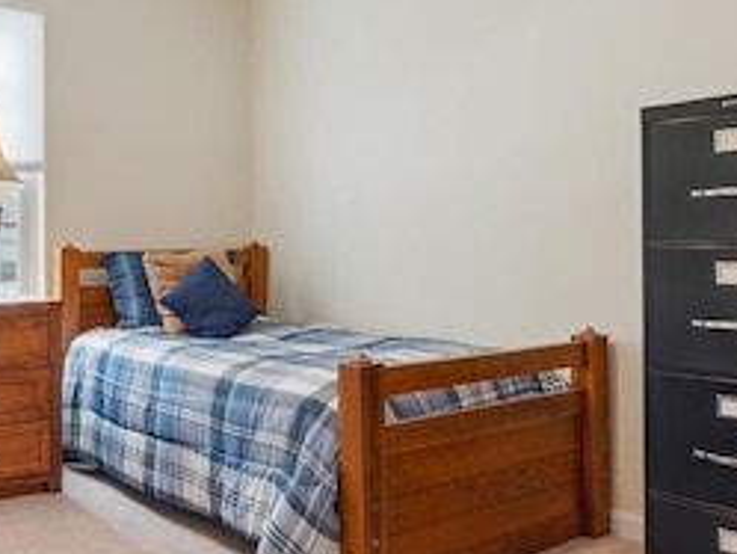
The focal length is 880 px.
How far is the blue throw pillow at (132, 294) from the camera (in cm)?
406.6
